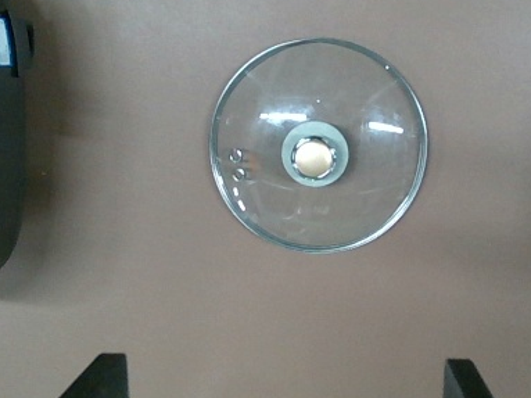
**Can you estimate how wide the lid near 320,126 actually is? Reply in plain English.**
23.9 cm, roughly.

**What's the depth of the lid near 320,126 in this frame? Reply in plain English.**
Estimated at 56.4 cm.

